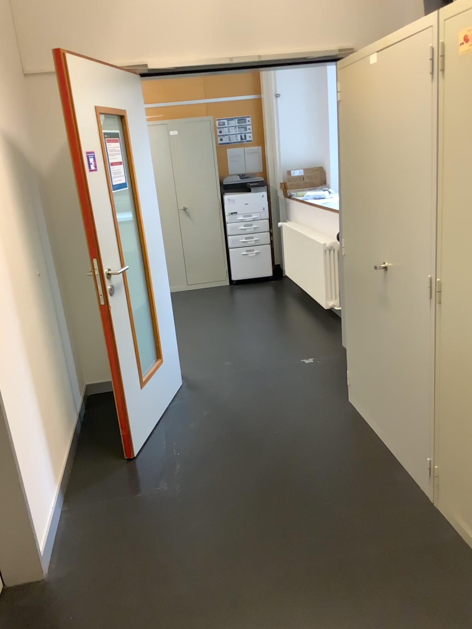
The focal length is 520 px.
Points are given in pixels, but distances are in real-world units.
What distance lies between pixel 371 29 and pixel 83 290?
2.41 metres

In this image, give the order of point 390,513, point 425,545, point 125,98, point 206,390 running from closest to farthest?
point 425,545 < point 390,513 < point 125,98 < point 206,390

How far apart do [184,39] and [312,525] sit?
275 centimetres

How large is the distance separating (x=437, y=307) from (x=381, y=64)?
3.45 ft

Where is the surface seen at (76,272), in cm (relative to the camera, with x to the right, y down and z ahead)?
(-100, -22, 329)

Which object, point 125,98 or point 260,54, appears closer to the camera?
point 125,98

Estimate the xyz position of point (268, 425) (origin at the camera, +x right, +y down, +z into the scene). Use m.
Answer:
(0.19, 0.68, 3.00)

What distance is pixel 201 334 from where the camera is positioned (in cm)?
461

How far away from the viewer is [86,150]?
237 cm

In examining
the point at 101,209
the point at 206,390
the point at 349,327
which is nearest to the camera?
the point at 101,209

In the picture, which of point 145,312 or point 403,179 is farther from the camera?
point 145,312

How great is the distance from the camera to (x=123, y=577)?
78.6 inches

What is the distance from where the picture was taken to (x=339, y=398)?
3240 millimetres

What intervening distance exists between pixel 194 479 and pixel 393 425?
101 cm

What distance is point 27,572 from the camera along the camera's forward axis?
2.00m

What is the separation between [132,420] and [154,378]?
0.40 metres

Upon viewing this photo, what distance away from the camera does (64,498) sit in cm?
249

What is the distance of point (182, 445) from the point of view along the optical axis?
2.88m

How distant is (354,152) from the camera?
2.58 metres

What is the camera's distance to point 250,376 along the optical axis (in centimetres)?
368

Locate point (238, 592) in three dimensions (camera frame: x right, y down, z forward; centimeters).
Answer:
(1, 103, 188)

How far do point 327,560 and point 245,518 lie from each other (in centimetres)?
41
